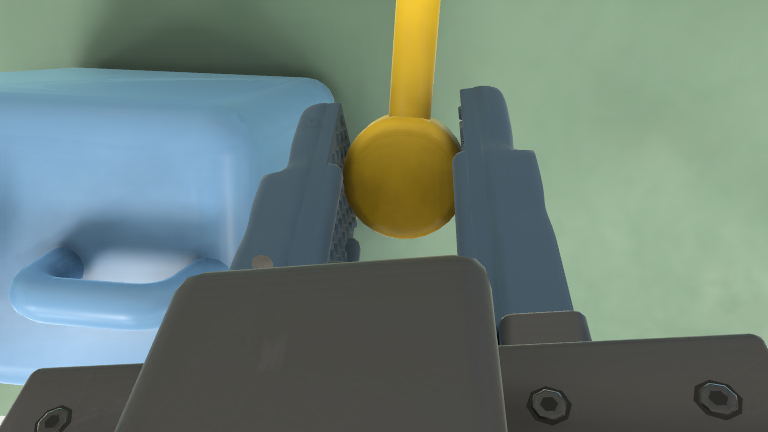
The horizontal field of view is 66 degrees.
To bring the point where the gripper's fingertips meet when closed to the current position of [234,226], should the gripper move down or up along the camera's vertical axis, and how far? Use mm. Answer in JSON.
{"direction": "down", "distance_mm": 23}

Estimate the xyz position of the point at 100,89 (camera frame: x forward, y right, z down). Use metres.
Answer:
(0.226, -0.107, -0.048)

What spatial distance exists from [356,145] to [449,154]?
0.071ft

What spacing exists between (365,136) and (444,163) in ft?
0.063

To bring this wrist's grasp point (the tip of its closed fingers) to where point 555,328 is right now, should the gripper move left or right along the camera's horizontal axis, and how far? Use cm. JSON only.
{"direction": "right", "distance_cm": 1.8}

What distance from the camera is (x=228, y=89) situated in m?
0.245

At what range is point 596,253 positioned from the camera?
0.360 meters

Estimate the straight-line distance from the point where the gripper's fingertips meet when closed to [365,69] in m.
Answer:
0.200

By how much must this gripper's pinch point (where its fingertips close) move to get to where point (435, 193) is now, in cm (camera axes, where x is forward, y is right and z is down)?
(-1.8, 0.6, 1.4)

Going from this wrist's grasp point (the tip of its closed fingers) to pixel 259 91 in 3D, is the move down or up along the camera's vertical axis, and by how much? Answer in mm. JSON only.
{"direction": "up", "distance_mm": 31}

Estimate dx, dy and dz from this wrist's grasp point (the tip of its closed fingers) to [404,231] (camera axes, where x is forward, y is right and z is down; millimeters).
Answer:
(-14, -1, 23)

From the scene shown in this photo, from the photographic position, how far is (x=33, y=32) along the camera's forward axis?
0.360 metres

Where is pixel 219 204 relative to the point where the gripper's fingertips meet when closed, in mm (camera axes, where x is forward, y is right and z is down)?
(38, -60, 16)

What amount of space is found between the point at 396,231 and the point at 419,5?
0.052 m

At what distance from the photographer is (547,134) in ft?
1.128

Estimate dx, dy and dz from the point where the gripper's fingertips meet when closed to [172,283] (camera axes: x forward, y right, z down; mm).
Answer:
(22, -69, 40)

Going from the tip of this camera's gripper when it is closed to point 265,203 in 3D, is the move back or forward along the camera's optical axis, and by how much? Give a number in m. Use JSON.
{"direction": "back", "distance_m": 0.037}

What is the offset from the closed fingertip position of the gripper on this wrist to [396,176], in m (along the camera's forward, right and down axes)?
(-0.018, -0.003, 0.011)

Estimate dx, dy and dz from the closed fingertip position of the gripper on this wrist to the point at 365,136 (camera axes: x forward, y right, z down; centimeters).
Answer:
(-1.9, -1.0, 0.1)

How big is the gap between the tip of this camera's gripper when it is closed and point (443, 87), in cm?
19.6
